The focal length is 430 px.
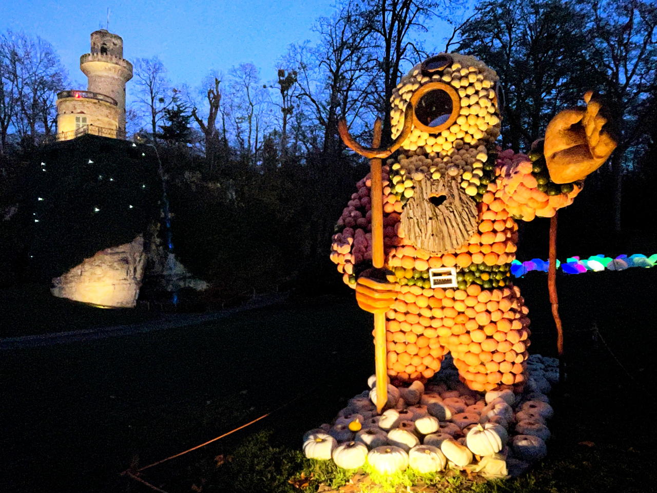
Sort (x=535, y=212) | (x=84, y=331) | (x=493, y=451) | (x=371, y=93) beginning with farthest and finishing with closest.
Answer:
(x=371, y=93)
(x=84, y=331)
(x=535, y=212)
(x=493, y=451)

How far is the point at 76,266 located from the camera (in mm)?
12891

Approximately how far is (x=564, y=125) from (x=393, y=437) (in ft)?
6.01

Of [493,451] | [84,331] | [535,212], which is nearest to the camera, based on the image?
[493,451]

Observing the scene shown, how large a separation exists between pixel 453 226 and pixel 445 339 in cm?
76

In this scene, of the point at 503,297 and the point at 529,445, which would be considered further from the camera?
the point at 503,297

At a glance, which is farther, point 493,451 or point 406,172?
point 406,172

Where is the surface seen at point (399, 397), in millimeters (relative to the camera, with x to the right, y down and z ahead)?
(451, 963, 2766)

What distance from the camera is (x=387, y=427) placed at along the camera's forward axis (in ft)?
8.12

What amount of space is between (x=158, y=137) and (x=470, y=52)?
1540 centimetres

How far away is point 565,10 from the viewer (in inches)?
481

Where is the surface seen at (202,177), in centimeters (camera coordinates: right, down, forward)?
(-498, -271, 1709)

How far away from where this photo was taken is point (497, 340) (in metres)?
2.70

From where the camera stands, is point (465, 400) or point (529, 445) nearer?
point (529, 445)

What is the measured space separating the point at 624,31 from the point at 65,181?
18947 mm

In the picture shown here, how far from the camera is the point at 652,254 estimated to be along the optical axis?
10.9 m

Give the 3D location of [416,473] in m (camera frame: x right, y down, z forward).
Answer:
(0.45, 1.15, 2.21)

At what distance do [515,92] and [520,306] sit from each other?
10.9m

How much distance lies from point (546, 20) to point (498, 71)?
2294 mm

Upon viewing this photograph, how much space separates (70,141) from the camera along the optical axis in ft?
52.4

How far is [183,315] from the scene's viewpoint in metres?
11.9

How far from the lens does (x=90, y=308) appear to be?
11.4 metres

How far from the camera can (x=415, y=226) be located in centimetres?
275
